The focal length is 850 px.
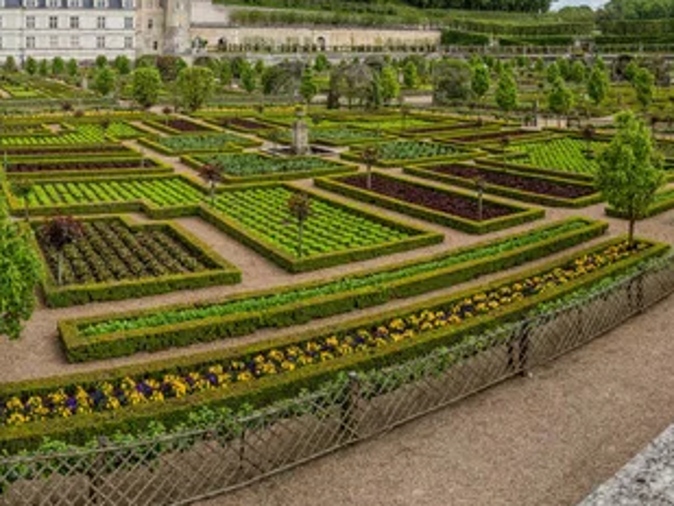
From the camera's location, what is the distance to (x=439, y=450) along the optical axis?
34.7ft

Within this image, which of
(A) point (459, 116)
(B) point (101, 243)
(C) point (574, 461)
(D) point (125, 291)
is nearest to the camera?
(C) point (574, 461)

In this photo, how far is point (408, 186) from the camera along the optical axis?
27.5 meters

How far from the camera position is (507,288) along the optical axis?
1712 cm

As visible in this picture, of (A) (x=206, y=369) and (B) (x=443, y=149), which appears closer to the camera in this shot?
(A) (x=206, y=369)

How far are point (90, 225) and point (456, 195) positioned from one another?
1093 cm

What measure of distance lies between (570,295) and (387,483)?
7.88 m

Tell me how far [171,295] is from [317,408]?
7184 mm

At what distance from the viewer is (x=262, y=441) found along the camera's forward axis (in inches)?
396

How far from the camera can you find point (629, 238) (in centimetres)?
2038

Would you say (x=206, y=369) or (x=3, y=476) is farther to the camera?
(x=206, y=369)

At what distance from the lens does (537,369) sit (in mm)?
13248

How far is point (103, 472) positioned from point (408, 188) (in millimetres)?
19360

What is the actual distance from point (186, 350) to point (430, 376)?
4.53 metres

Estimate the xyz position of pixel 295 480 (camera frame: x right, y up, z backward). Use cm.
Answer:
(-48, -261, -987)

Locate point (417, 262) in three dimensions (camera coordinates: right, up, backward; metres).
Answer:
(1.78, -0.21, -18.88)

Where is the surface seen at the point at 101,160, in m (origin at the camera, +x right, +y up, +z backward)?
(-8.51, 3.35, -30.46)

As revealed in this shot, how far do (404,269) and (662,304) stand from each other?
17.1 ft

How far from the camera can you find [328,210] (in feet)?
79.5

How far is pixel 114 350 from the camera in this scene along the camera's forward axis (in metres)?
13.6

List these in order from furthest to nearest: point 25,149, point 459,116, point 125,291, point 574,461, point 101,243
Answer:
1. point 459,116
2. point 25,149
3. point 101,243
4. point 125,291
5. point 574,461

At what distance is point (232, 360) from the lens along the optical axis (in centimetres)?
1308

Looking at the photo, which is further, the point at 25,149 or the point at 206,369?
the point at 25,149
